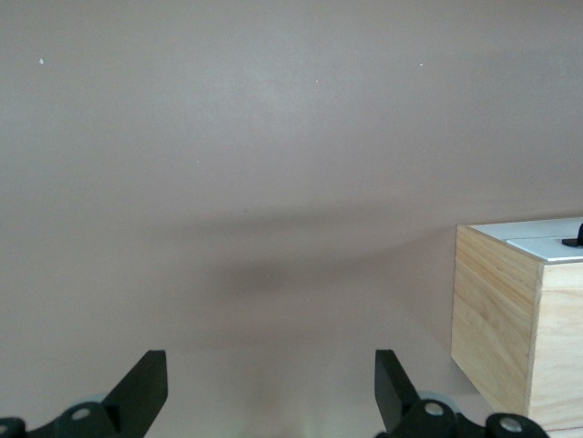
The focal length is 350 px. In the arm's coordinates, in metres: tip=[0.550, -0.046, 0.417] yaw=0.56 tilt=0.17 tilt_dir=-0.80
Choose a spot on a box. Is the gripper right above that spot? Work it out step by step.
Box: pixel (516, 330)
Where the gripper would land: (278, 195)
Error right in the image ≈ 0.311 m
Error up in the image ≈ -0.156 m
Image right, in the arm's axes = (cos(yaw), sin(yaw)) = (cos(0.56), sin(0.56)) = (0.847, 0.531)
Image up, in the arm's axes = (-sin(yaw), cos(yaw)) = (-0.531, 0.847)
Move = error right * image right + error up * image up = 0.311 * (0.847, 0.531) + (-0.156) * (-0.531, 0.847) = (0.346, 0.033) m
New position = tip + move = (0.550, -0.046) + (0.346, 0.033) = (0.896, -0.013) m
Length of the move = sqrt(0.346^2 + 0.033^2) = 0.348 m
Lined up (within 0.02 m)? 0.348 >= 0.02, so no
